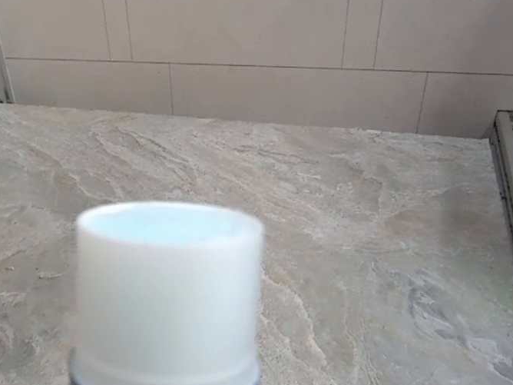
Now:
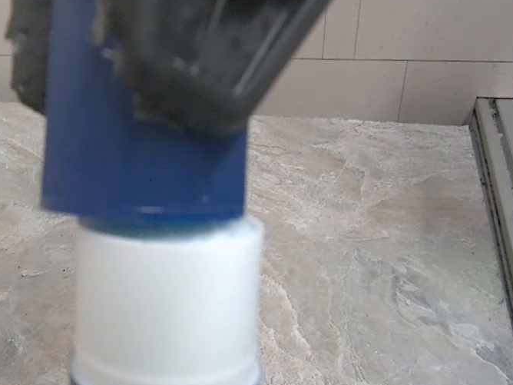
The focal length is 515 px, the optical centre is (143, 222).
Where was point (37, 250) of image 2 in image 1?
[54, 252]
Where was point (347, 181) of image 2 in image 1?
[364, 192]
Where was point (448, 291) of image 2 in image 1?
[465, 305]
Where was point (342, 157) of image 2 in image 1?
[360, 168]
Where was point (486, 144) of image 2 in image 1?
[506, 157]
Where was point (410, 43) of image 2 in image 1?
[430, 54]
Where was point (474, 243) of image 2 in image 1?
[492, 258]
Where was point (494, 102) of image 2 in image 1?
out of view
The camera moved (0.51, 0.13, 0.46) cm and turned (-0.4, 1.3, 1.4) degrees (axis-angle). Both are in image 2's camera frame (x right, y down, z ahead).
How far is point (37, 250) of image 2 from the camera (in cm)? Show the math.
Match in image 1: (54, 252)
Lens distortion: small
With the camera's turn undone = (54, 252) rotated by (0.4, -1.3, -1.4) degrees = (43, 251)
Parallax in x = 43 - 37 = 6 px, too small to triangulate
Depth: about 48.1 cm
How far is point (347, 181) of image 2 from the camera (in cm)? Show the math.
Match in image 1: (364, 192)
Lens distortion: small
With the camera's turn undone = (364, 192) rotated by (0.4, -1.3, -1.4) degrees = (350, 183)
Parallax in x = 350 - 347 = 3 px, too small to triangulate
Depth: about 51.0 cm
